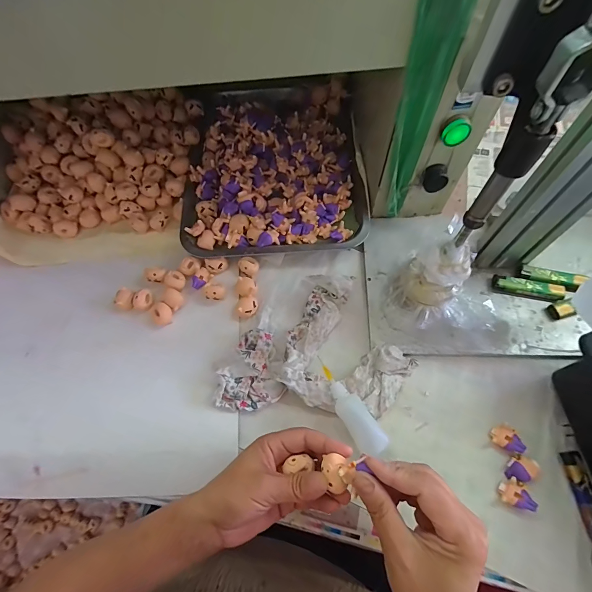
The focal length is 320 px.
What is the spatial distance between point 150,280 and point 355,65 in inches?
13.68

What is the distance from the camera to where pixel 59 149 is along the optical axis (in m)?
0.461

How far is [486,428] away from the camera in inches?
13.72

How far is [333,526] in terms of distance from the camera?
1.049 ft

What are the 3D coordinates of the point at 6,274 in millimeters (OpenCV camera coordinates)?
(-430, -31, 467)

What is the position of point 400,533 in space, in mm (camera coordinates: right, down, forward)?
(74, 170, 219)

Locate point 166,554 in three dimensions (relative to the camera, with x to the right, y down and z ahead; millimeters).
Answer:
(-112, 223, 261)

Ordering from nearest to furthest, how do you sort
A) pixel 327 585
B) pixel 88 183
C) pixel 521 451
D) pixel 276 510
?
pixel 276 510, pixel 521 451, pixel 327 585, pixel 88 183

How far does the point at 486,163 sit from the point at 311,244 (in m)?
0.321

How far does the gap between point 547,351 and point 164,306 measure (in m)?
0.472

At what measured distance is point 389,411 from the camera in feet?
1.181

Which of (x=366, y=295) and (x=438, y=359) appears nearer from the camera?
(x=438, y=359)

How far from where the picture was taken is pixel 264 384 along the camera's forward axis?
365 mm

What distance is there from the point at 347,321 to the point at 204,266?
20.9 centimetres

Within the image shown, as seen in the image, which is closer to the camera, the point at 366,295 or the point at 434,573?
the point at 434,573

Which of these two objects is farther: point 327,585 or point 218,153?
point 218,153

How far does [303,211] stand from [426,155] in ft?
0.524

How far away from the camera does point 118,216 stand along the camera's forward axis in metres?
0.473

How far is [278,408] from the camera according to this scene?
0.366 m

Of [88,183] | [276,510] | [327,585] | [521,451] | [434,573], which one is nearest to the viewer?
[434,573]

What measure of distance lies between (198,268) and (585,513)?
1.649ft

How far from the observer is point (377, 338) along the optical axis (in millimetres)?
392

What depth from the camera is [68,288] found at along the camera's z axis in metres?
0.455
